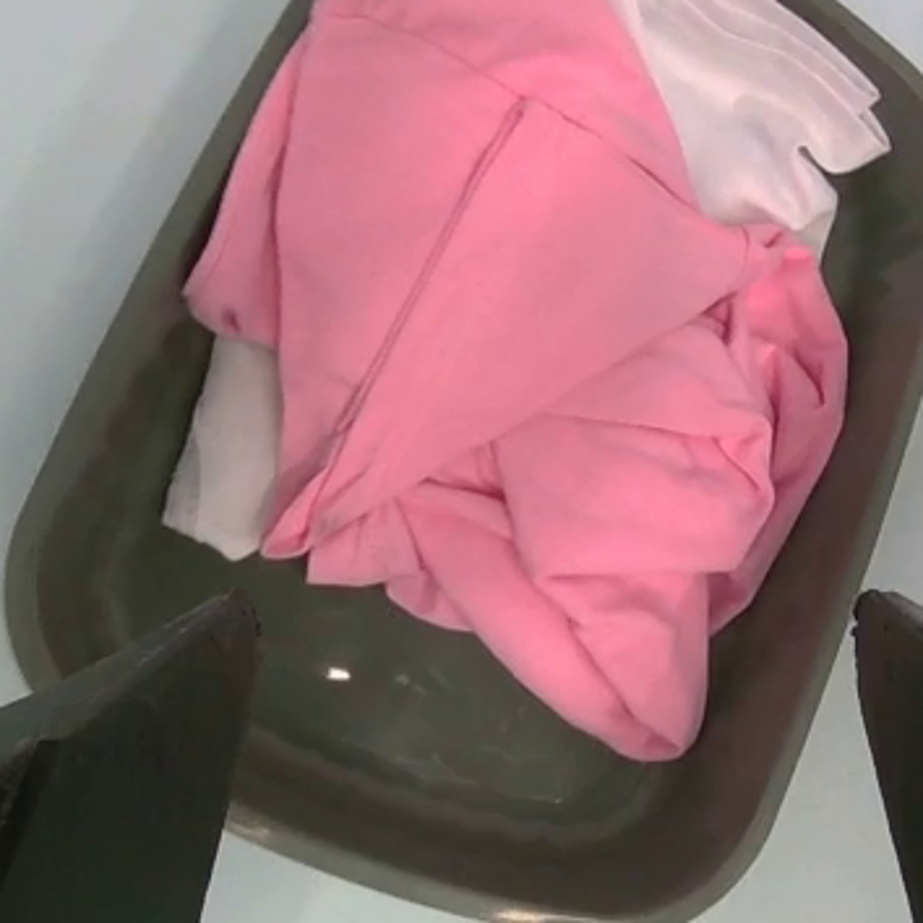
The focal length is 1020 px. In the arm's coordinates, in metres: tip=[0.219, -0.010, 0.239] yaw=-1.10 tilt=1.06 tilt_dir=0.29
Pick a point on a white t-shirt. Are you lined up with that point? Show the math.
White t-shirt: pixel (752, 74)
Where the gripper would land if it went straight down: (366, 642)
Error right in the image ≈ 0.146 m
Error up in the image ≈ 0.224 m
Image right, in the arm's axes = (cos(yaw), sin(yaw)) = (cos(-1.10), sin(-1.10)) = (0.454, -0.891)
Image up, in the arm's axes = (-sin(yaw), cos(yaw)) = (0.891, 0.454)
Move = error right × image right + error up × image up = 0.146 × (0.454, -0.891) + 0.224 × (0.891, 0.454) = (0.266, -0.028) m
Goal = tip + move = (0.219, -0.010) + (0.266, -0.028) = (0.485, -0.038) m
Length of the move = √(0.266² + (-0.028)²) = 0.267 m
Lined up (within 0.02 m)? 0.267 ≥ 0.02, so no
